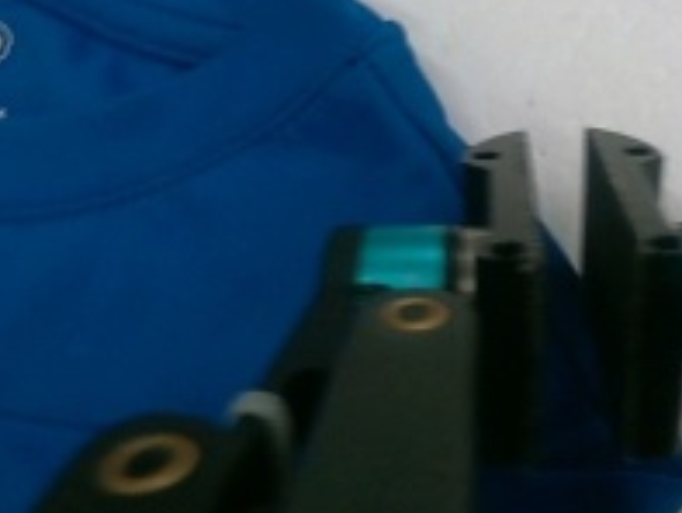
Estimate the distance that separates the shirt @ x=8, y=220 and the point at x=136, y=227.

Close to 2.1 cm.

Now find how far the point at x=84, y=209 is from the point at x=680, y=490.

It's about 9.3 cm.

What's the distance from my viewpoint to the point at x=389, y=164?

About 10.3 cm.

Okay, how far behind the point at x=566, y=237 does the point at x=50, y=334 sit?

It's 2.0 cm farther away.

Is the shirt @ x=8, y=220 in front of the point at x=680, y=490, as seen from the camera?

Nope.

How far does the point at x=150, y=188 lie from the point of view of this shot?

12.1 cm from the camera.

distance from camera to the point at x=84, y=209?

Somewhere near 12.2 cm.

Let me know the depth of the point at x=136, y=227.

The camera is 12.0 cm from the point at x=136, y=227.

